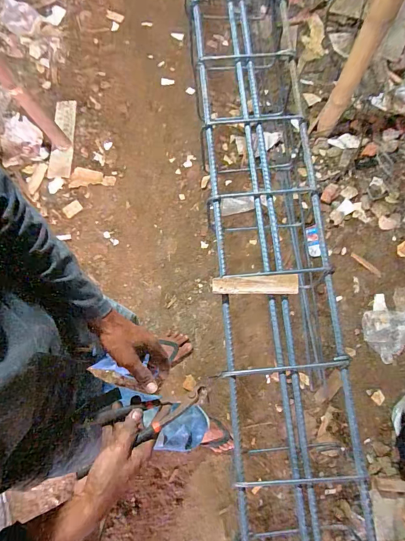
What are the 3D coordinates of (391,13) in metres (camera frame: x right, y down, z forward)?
(0.626, -0.838, 1.168)

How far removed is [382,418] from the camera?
3.895 ft

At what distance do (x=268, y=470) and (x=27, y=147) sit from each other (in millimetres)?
1685

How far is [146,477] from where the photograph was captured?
3.677ft

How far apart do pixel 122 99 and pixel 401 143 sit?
4.184ft

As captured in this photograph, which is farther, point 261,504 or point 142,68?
point 142,68

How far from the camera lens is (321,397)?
3.931 ft

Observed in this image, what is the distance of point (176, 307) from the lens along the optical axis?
1306 millimetres

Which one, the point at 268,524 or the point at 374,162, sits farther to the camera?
the point at 374,162

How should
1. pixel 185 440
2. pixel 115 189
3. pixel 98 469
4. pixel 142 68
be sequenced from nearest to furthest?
pixel 98 469 → pixel 185 440 → pixel 115 189 → pixel 142 68

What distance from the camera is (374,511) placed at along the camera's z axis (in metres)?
1.072

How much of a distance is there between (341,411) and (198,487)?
0.596m

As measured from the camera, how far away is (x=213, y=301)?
1.288 meters

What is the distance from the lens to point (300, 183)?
4.806 feet

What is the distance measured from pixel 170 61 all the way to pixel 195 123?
13.50 inches

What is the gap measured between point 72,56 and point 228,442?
72.55 inches

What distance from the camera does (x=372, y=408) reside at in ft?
3.927

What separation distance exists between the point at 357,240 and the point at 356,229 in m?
0.049

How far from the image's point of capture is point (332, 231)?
1406 mm

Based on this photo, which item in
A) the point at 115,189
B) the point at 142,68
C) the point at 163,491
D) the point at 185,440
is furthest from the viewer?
the point at 142,68

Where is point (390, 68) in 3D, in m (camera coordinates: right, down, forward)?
(0.853, -0.900, 1.569)

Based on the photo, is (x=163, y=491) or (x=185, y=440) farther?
(x=163, y=491)

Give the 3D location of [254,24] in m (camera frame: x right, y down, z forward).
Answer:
(0.254, -1.153, 1.704)
